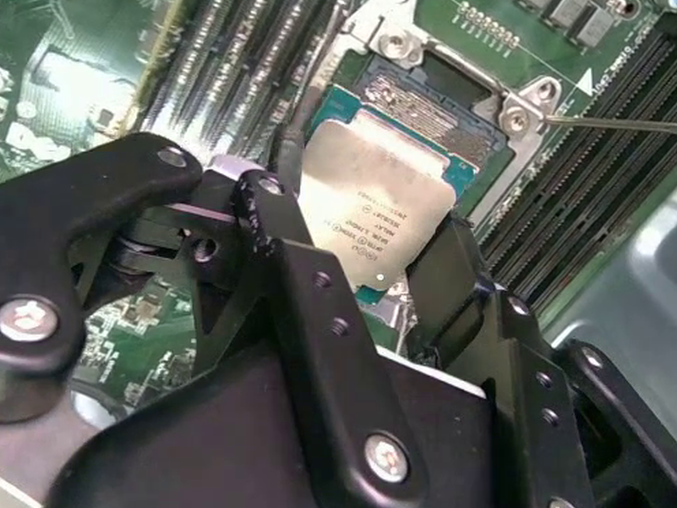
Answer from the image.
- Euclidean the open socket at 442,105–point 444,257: 5.5 cm
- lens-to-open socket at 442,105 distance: 16.9 cm
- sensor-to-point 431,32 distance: 16.0 cm
